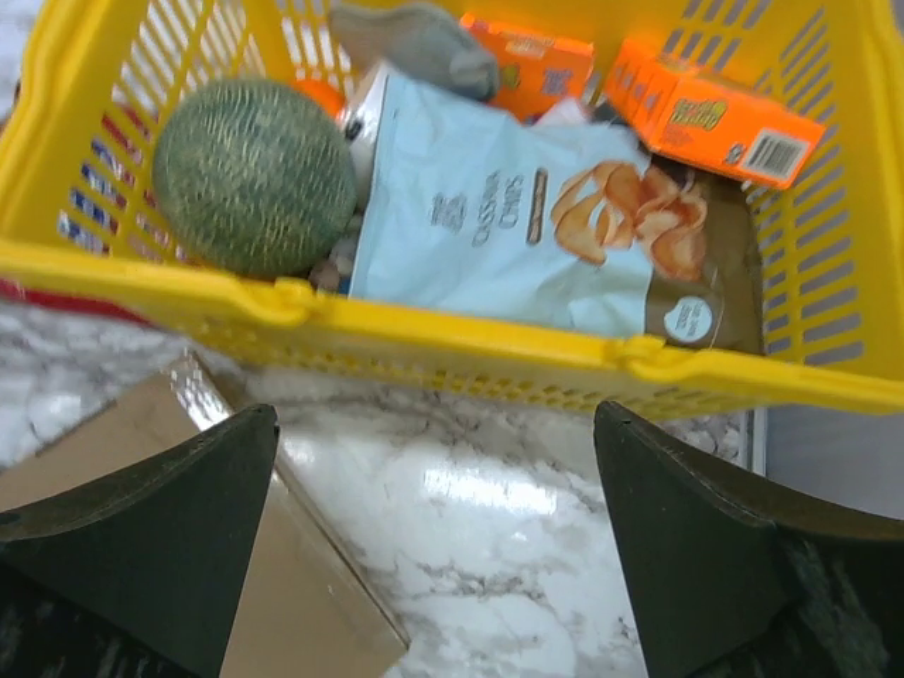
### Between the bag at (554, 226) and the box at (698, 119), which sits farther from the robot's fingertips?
The box.

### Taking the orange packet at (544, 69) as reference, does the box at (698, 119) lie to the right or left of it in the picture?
Right.

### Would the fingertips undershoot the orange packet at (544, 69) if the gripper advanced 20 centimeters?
Yes.

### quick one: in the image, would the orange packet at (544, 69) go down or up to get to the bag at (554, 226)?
Down.

